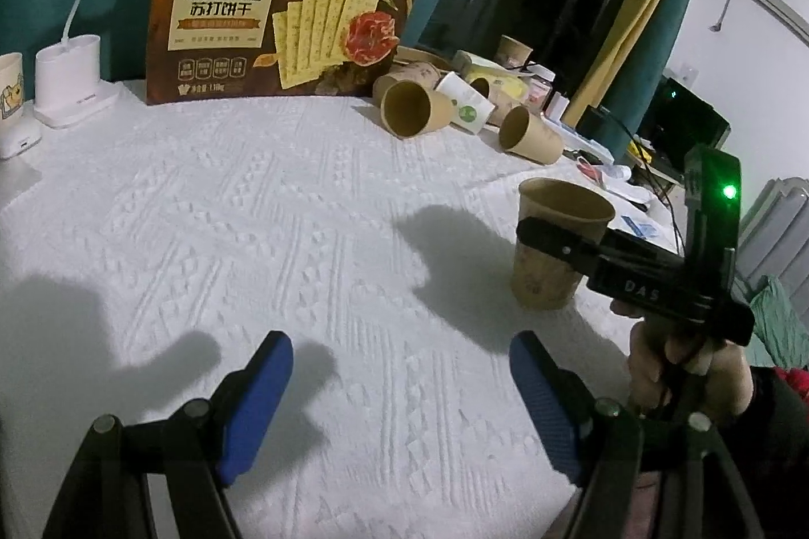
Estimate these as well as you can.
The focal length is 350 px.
Turning the picture 90 degrees anticlockwise into portrait, which half would hold the cracker box at [265, 4], the bottom or top?

bottom

Which way should the cracker box at [265, 4] slide to get farther from the centre of the photo, left or right?

left

